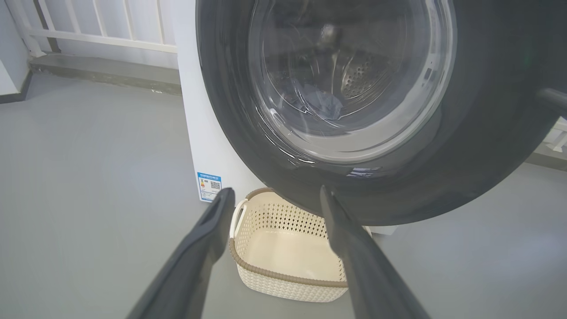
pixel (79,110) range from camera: 38.8 inches
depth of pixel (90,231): 21.2 inches
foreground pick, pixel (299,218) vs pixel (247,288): pixel (247,288)
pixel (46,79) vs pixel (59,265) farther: pixel (46,79)
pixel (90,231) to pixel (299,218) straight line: 21.6 inches
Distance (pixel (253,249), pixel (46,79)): 64.8 inches
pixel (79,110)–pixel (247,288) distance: 44.8 inches
